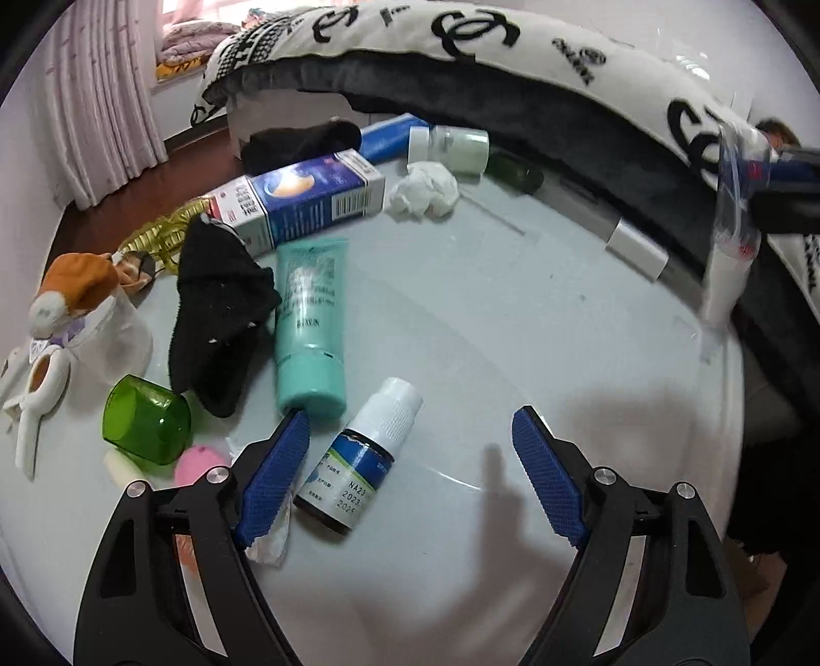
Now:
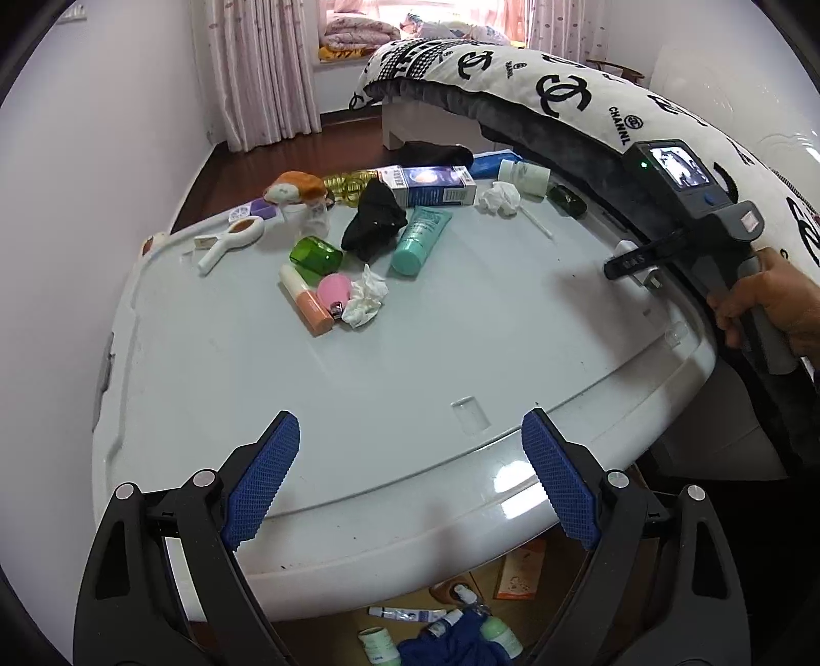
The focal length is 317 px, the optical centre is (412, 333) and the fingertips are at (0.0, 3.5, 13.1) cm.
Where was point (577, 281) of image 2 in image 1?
[590, 303]
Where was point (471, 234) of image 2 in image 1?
[395, 266]
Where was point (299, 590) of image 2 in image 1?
out of view
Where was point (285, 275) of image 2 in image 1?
[113, 473]
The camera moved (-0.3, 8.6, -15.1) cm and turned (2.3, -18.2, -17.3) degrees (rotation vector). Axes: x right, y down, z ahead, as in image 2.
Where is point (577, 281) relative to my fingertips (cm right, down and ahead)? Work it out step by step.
Match in image 1: (590, 303)
Lens distortion: significant, but it mostly cancels in the depth
Without the rotation = (590, 303) rotated by (-2.3, 18.2, 17.3) degrees = (756, 397)
Disparity in x = 756 − 577 = 179 px
Pixels from centre = 756 − 412 = 344 px
Depth = (focal length × move right − pixels from centre × move ahead) / disparity = (317 × (-0.3) − 344 × (-15.1)) / 179 = (-95.1 − (-5194.4)) / 179 = 5099.3 / 179 = 28.5 cm
Right of the camera ≈ 16.7 cm
Down from the camera ≈ -5.3 cm
Offset = (right, down, depth) − fingertips = (16.7, -5.3, 28.5) − (0.0, 3.5, 13.1) = (16.7, -8.8, 15.4) cm
If I closed now, would that point be between the fingertips? no
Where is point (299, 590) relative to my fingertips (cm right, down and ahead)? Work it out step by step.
Match in image 1: out of view, so can't triangulate
Depth ≈ 12.6 cm
Right of the camera ≈ -6.4 cm
Down from the camera ≈ 14.6 cm
Offset = (right, down, depth) − fingertips = (-6.4, 14.6, 12.6) − (0.0, 3.5, 13.1) = (-6.4, 11.1, -0.5) cm
If I closed now, would that point be between the fingertips? no
